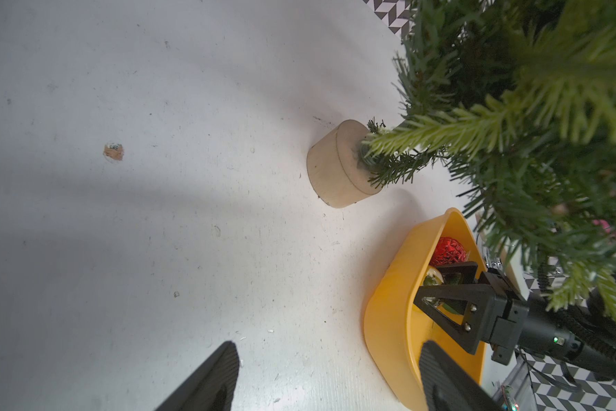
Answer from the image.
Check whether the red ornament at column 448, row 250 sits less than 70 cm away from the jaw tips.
yes
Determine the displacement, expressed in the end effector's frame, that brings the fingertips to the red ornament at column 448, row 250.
20.5 cm right / 11.5 cm down / 21.9 cm forward
